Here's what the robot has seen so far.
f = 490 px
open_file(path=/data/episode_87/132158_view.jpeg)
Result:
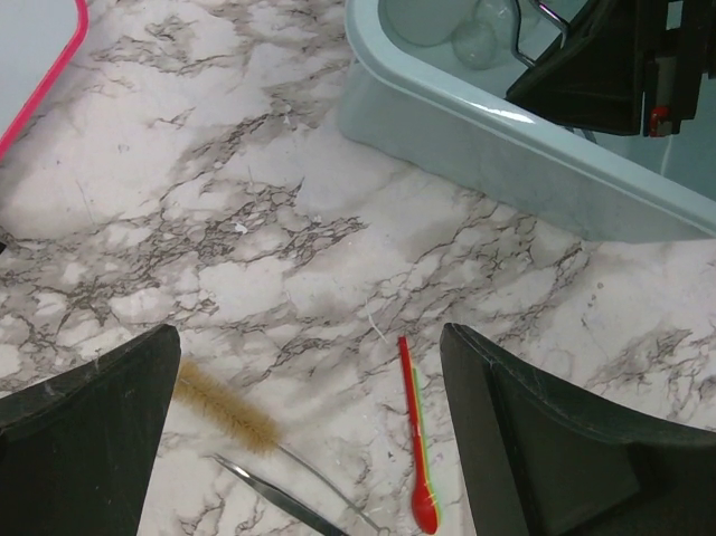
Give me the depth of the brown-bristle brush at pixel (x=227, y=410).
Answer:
33.0 centimeters
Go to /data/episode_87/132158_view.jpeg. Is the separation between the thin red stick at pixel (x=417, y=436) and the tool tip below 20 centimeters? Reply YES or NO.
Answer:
NO
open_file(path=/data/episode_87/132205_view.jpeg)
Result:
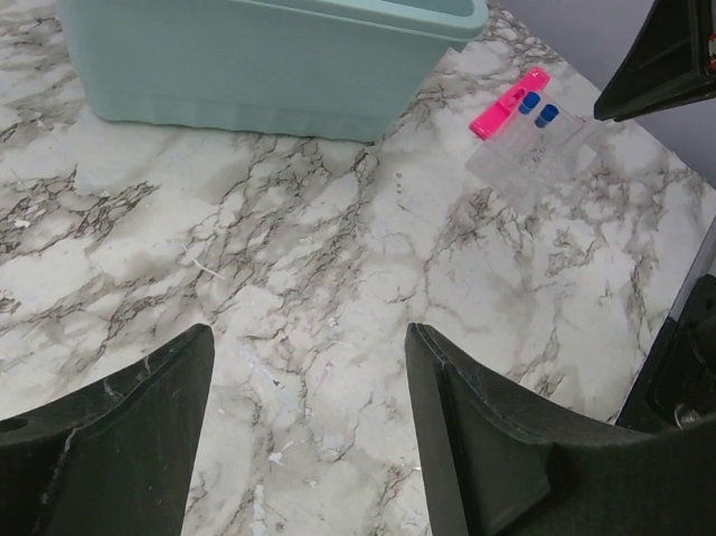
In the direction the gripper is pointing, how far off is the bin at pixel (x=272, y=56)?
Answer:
23.9 centimeters
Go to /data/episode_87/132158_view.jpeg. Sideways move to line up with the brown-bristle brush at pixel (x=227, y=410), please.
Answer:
Left by 6.7 centimeters
